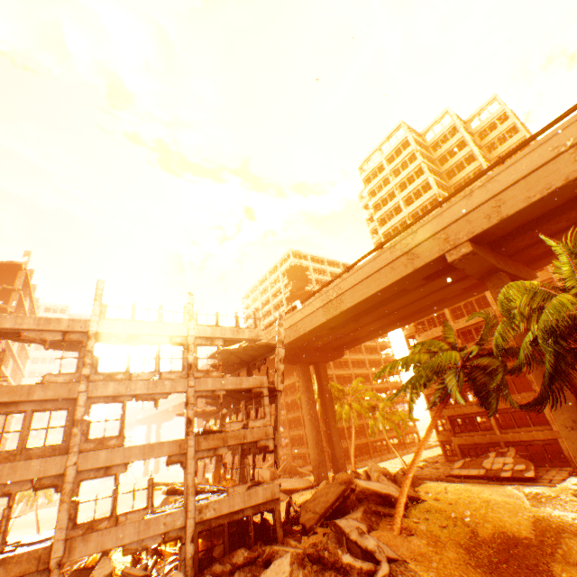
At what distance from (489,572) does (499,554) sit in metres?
1.87

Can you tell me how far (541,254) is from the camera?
22906mm

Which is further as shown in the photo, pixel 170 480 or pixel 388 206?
pixel 170 480

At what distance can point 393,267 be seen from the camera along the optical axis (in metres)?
22.5

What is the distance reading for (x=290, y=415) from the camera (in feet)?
181

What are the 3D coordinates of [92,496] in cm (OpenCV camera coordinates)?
(-4605, 4880, 6775)

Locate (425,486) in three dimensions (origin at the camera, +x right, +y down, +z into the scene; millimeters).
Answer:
(11799, 17095, 24922)

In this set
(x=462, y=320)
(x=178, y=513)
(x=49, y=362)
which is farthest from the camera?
(x=49, y=362)

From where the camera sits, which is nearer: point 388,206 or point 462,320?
point 462,320

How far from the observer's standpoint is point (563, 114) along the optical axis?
49.1 ft

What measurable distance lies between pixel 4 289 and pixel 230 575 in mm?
41602

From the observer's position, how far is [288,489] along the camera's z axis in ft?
96.2

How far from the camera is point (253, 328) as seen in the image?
67.2ft

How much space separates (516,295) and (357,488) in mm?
15600

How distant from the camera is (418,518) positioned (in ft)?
55.3

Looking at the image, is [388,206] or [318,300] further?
[388,206]

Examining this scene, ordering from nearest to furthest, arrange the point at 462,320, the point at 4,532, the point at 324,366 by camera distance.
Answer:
1. the point at 4,532
2. the point at 462,320
3. the point at 324,366

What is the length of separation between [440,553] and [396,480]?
903cm

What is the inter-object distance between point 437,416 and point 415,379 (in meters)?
3.32

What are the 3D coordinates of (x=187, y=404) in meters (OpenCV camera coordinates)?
(-5.59, 6.39, 15.91)

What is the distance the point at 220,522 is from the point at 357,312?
19053mm

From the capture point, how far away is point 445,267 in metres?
22.8

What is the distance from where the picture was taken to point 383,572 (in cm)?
1044
